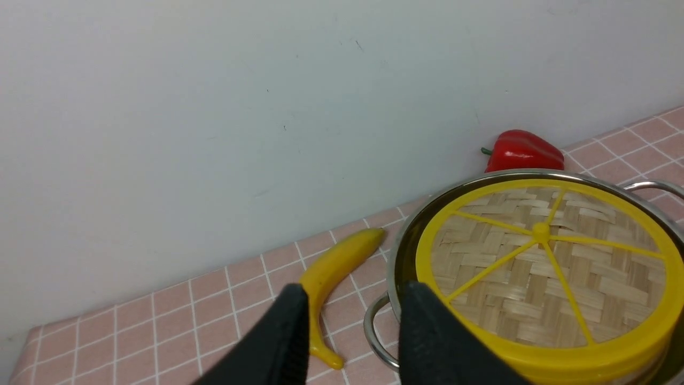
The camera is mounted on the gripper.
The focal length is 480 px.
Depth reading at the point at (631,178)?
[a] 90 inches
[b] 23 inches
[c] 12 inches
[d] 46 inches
b

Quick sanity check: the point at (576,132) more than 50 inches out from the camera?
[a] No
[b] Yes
a

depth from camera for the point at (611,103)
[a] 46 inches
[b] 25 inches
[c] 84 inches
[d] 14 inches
b

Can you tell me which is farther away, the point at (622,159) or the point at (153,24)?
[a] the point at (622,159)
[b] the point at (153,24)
a

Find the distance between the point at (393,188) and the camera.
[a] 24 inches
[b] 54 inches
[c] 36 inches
a

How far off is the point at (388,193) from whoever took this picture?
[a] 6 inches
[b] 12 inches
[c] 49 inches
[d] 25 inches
d

